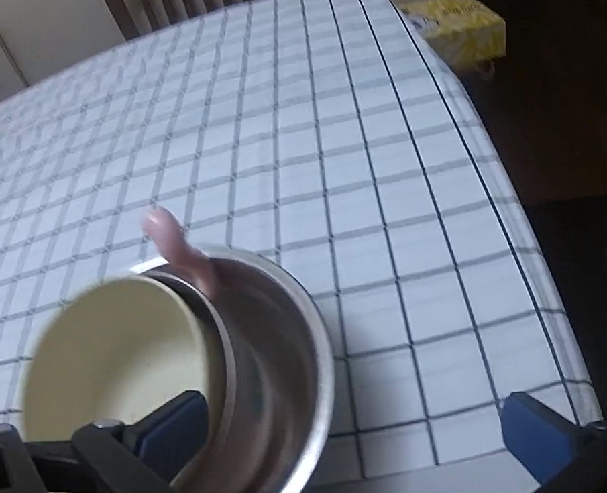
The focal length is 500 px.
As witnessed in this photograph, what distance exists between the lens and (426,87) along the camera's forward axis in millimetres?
439

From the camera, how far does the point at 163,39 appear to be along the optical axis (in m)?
0.695

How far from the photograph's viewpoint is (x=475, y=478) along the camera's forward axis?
0.218 metres

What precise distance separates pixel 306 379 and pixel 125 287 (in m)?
0.099

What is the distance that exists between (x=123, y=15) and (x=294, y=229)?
115.0 cm

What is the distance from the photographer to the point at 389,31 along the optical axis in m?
0.535

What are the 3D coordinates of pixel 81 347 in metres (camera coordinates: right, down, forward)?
(-0.117, 0.050, 0.240)

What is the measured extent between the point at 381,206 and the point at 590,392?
19.1cm

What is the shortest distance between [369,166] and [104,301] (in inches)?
9.14

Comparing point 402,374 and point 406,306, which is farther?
point 406,306

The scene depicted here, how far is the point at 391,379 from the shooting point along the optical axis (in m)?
0.267

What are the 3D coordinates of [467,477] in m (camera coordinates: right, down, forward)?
(0.080, 0.115, 0.220)

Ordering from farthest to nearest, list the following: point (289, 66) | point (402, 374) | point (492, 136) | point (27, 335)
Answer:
point (492, 136)
point (289, 66)
point (27, 335)
point (402, 374)

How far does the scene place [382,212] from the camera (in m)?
0.350

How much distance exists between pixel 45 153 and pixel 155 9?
873 mm

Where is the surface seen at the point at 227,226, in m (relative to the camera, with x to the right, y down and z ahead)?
(-0.059, -0.016, 0.384)

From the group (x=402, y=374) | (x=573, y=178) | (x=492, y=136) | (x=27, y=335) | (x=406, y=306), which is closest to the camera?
(x=402, y=374)

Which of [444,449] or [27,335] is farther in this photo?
[27,335]

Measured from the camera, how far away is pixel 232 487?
0.197 meters

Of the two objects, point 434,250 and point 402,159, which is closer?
point 434,250

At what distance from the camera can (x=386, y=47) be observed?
50.6 cm

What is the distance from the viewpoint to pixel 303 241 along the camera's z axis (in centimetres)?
35.2

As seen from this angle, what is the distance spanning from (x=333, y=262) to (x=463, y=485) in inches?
6.59
